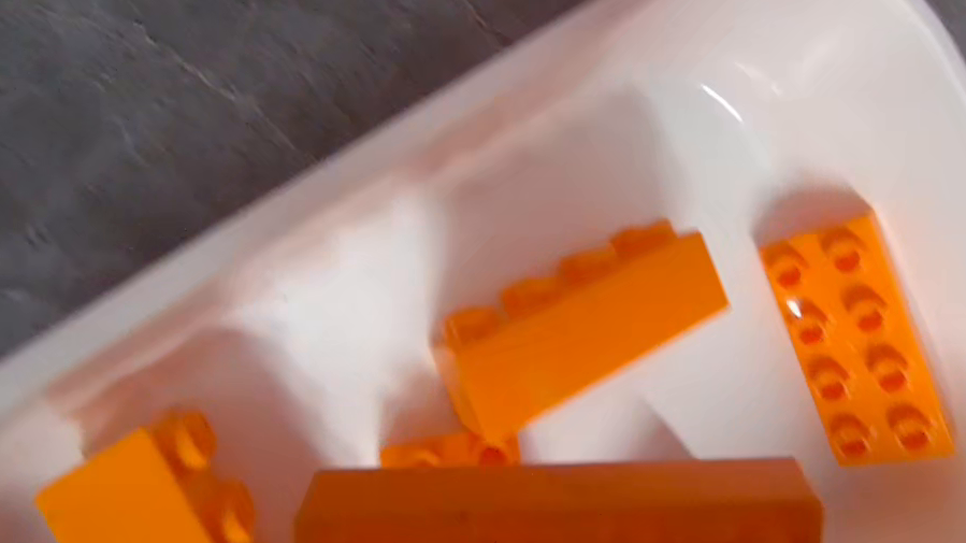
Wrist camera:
**Question:** How far should the orange lego at x=523, y=355 move left/right, up/down and forward/back, in the camera's frame, to reach where the studs-up orange brick at x=846, y=314 is?
**Answer:** right 8.5 cm, up 0.1 cm, forward 4.4 cm

**Question:** Quick one: the studs-up orange brick at x=846, y=314 wider than 4.2 cm?
**Answer:** no

